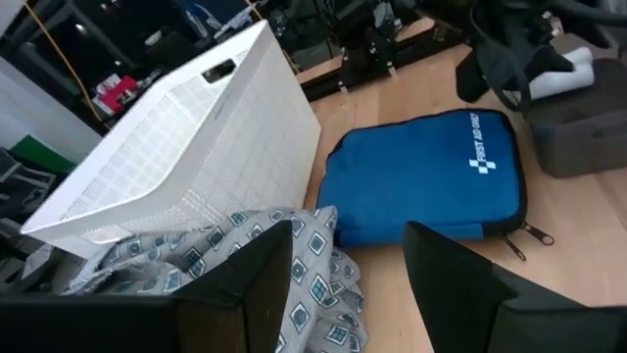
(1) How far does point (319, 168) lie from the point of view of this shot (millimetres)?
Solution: 556
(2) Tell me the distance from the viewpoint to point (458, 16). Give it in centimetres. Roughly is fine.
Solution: 31
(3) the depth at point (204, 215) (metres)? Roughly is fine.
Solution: 0.33
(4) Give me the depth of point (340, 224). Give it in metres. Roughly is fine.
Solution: 0.38
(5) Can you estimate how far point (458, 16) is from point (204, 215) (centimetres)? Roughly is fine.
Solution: 32
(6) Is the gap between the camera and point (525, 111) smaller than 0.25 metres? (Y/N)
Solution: N
